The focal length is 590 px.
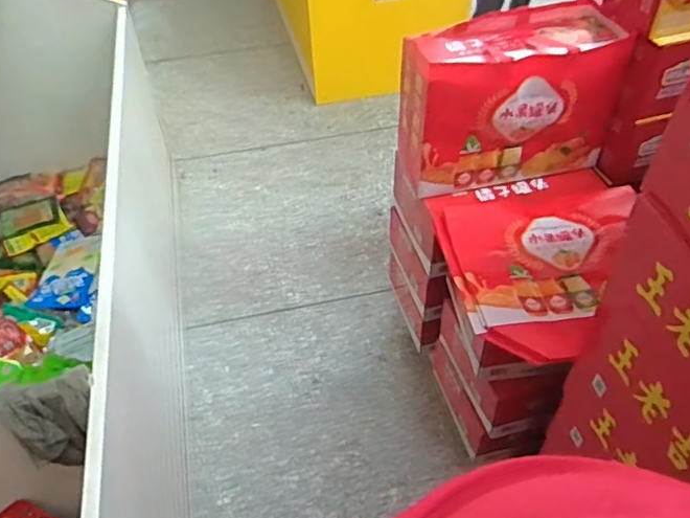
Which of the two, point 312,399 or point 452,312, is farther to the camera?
point 312,399

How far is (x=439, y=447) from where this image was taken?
1286 millimetres

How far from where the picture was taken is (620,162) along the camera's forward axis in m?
1.137

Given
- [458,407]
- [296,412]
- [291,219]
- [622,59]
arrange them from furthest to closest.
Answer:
[291,219]
[296,412]
[458,407]
[622,59]

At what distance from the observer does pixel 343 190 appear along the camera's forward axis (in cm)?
201.9

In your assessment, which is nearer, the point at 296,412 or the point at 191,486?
the point at 191,486

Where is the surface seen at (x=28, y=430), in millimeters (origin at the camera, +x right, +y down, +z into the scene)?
(-408, 222, 748)

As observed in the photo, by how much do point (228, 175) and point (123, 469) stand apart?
4.678 feet

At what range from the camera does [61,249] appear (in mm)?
1610

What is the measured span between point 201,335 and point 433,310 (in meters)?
0.668

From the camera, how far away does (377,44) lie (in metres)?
2.318

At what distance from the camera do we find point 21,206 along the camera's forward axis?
171.3cm

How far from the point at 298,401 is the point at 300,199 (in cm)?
79.9

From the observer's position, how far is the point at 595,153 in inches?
45.73

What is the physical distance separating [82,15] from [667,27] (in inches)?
57.54

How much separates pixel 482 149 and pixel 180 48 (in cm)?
201.2

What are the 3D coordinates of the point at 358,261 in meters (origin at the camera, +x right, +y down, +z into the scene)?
(0.038, 0.009, 1.734)

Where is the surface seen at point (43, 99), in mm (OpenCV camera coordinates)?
(-902, -471, 1802)

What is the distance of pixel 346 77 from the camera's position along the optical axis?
2369 mm

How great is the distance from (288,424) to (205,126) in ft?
4.389

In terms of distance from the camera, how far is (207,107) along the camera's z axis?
241.5 centimetres

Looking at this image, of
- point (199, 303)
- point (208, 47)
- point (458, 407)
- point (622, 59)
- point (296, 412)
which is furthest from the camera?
point (208, 47)

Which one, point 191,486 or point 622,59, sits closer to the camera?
point 622,59
